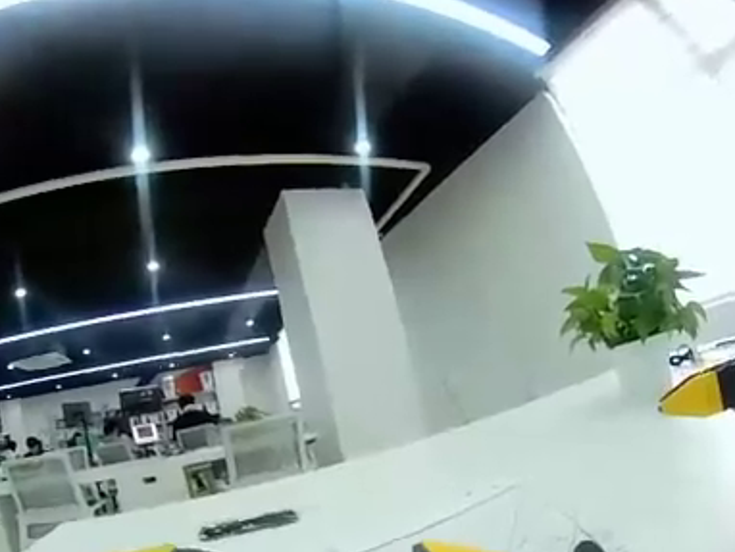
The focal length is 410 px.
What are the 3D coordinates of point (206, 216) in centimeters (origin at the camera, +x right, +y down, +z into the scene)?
(-125.6, -51.5, 306.2)

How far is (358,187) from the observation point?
326.7cm

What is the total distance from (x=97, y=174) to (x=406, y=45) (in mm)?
2037

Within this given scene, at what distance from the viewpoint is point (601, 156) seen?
196.4 cm

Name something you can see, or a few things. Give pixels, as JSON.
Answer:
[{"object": "white earphone wires", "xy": [535, 531]}, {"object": "white desk", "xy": [732, 512]}]

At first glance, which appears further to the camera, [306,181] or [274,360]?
[274,360]

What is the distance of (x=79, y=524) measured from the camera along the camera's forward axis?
0.539 m

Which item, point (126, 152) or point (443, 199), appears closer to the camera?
point (126, 152)

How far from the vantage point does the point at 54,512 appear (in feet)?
3.798

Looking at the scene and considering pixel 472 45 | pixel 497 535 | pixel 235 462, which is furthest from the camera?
pixel 472 45

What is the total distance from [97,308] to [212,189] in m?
2.140

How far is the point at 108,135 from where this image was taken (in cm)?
200.6

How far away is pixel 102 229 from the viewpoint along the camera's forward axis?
272.4 centimetres

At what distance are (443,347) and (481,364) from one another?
0.436m

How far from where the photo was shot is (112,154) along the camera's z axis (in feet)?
7.032

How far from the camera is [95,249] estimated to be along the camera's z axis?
287.6cm

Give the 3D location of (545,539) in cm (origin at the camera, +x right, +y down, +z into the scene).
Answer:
(16.0, 20.1, 26.0)

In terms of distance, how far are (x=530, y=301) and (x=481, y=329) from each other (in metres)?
0.494
